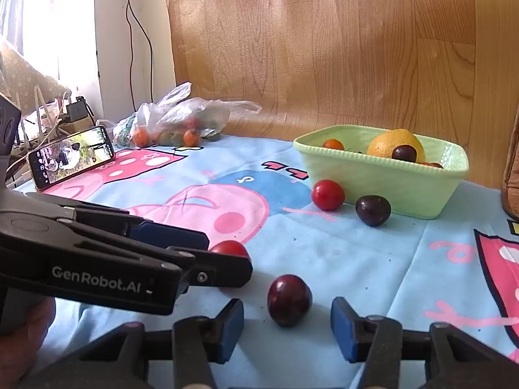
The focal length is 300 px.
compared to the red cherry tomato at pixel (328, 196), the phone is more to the left in this shot.
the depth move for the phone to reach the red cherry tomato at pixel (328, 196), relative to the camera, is closer
